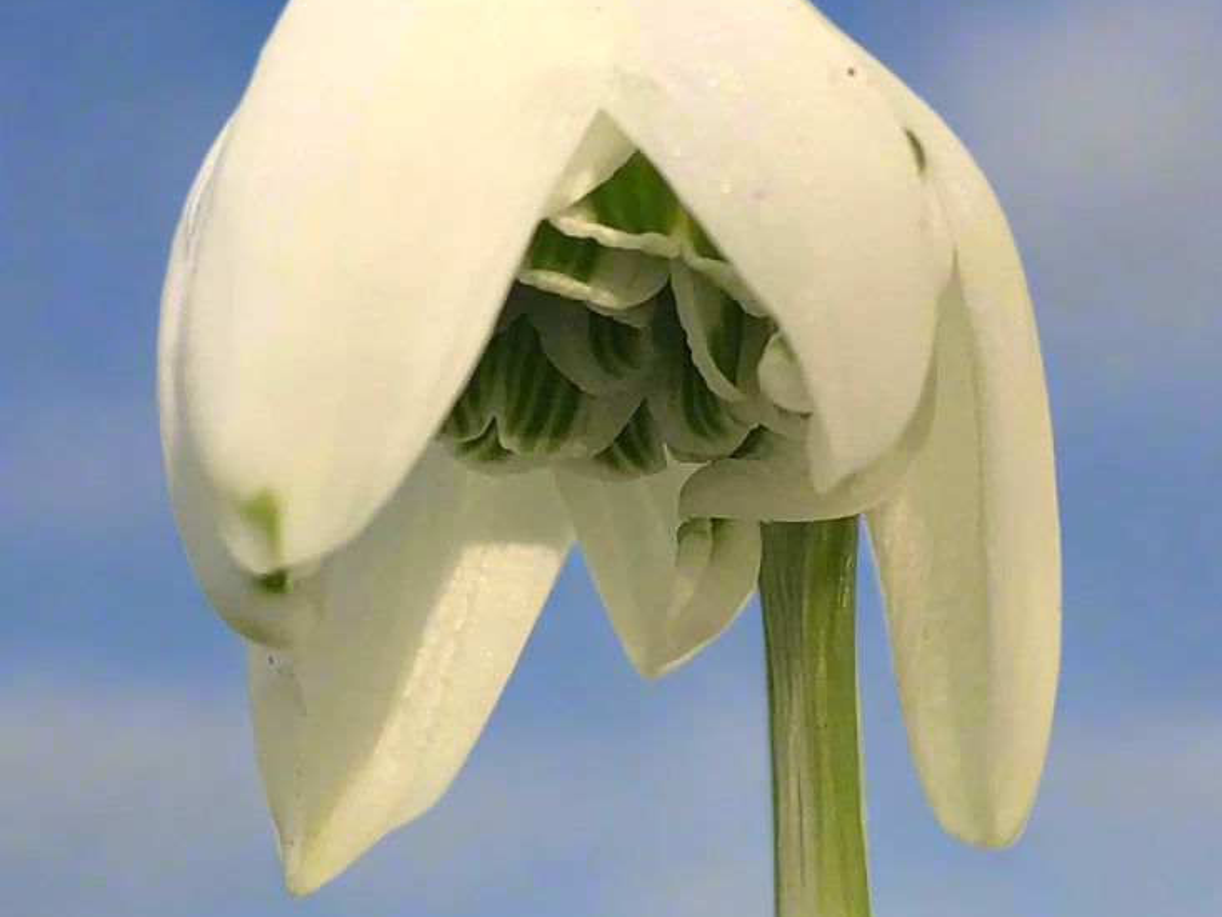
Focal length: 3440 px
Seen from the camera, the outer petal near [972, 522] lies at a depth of 0.098 metres.
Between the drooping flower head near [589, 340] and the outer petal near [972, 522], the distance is 0.012 metres.
